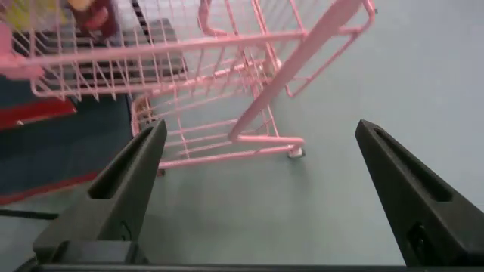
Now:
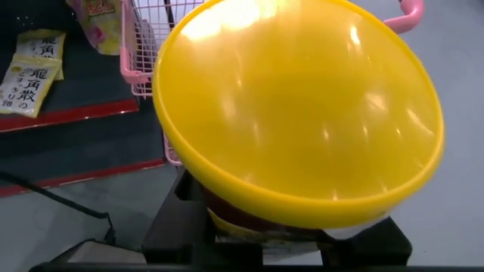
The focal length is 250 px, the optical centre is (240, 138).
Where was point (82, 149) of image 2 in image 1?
[33, 158]
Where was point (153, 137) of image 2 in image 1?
[122, 137]
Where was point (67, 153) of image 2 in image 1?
[14, 165]
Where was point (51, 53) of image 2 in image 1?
out of view
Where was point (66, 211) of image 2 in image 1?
[26, 233]
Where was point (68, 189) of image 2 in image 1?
[25, 206]
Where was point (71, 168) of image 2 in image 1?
[21, 184]
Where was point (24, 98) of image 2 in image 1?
out of view
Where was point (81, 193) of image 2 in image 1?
[42, 209]
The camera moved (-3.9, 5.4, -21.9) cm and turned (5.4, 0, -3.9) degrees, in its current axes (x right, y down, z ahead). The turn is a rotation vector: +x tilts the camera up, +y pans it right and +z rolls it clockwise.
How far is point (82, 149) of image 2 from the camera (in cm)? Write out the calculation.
Same point in image 1: (33, 158)
Lens distortion: small
Corrected for the turn = (33, 158) rotated by (-5.4, 0, 3.9) degrees = (29, 168)
Disparity in x = 29 - 82 = -53 px
Pixels from centre = 29 - 240 = -211 px
Depth = (focal length * move right - pixels from centre * move ahead) / disparity = (250 * (-3.9) - (-211) * (-21.9)) / (-53) = (-975 - 4620.9) / (-53) = -5595.9 / (-53) = 105.6 cm
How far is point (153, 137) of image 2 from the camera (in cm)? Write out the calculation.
Same point in image 1: (122, 137)
Lens distortion: small
Corrected for the turn = (122, 137) rotated by (-5.4, 0, 3.9) degrees = (121, 153)
Disparity in x = 121 - 153 = -32 px
Pixels from centre = 121 - 240 = -119 px
Depth = (focal length * move right - pixels from centre * move ahead) / disparity = (250 * (-3.9) - (-119) * (-21.9)) / (-32) = (-975 - 2606.1) / (-32) = -3581.1 / (-32) = 111.9 cm
